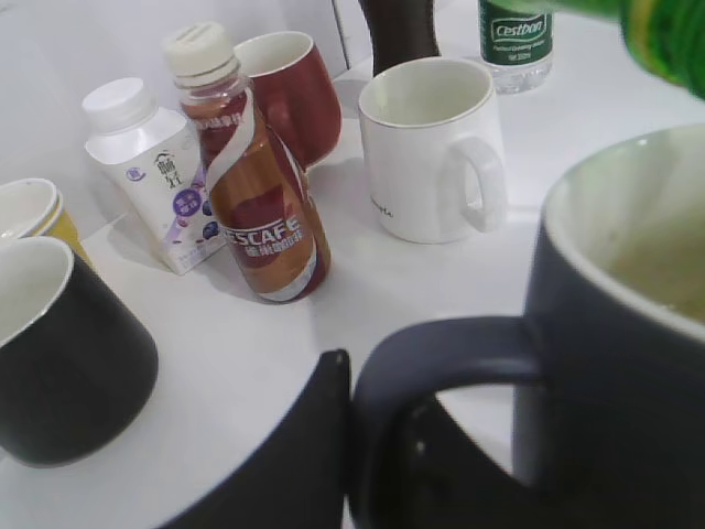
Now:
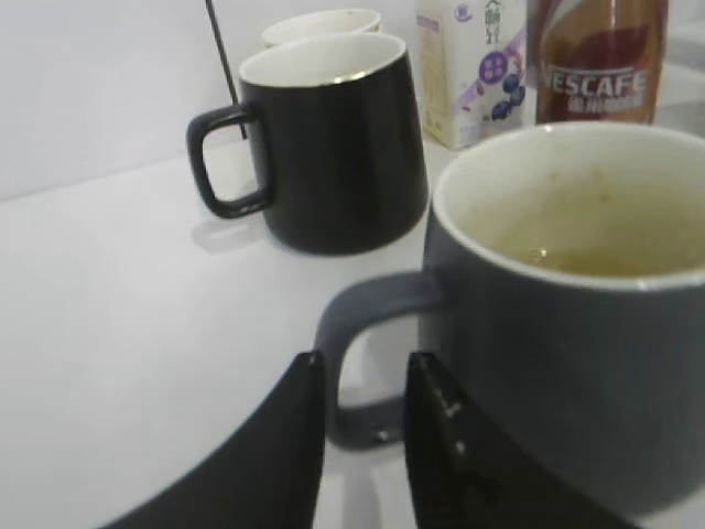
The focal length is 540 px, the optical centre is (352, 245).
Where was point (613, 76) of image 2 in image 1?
[269, 228]
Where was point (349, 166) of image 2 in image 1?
[56, 396]
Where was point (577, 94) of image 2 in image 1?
[249, 244]
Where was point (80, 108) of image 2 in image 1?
out of view
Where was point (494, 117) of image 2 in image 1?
[207, 237]
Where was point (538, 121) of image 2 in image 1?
[234, 255]
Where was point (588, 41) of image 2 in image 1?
[239, 207]
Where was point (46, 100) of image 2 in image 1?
out of view
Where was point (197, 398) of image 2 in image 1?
out of view
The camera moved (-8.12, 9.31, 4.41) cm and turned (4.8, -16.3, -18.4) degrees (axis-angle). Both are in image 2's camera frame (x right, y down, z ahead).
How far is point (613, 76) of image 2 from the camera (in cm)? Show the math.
Match in image 1: (269, 228)
Lens distortion: small
With the camera's turn undone = (269, 228) rotated by (-4.8, 16.3, 18.4) degrees = (423, 272)
Parallax in y = 272 - 76 = 196 px
Pixels from centre = 272 - 245 = 27 px
Depth = (focal length × move down - pixels from centre × move ahead) / parallax = (540 × 9.31 - 27 × 4.41) / 196 = (5027.4 - 119.07) / 196 = 4908.33 / 196 = 25.0 cm
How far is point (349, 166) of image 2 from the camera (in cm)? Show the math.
Match in image 1: (56, 396)
Lens distortion: small
With the camera's turn undone = (56, 396) rotated by (-4.8, 16.3, 18.4) degrees = (192, 356)
Parallax in y = 356 - 166 = 190 px
Pixels from centre = 356 - 245 = 111 px
Depth = (focal length × move down - pixels from centre × move ahead) / parallax = (540 × 9.31 - 111 × 4.41) / 190 = (5027.4 - 489.51) / 190 = 4537.89 / 190 = 23.9 cm
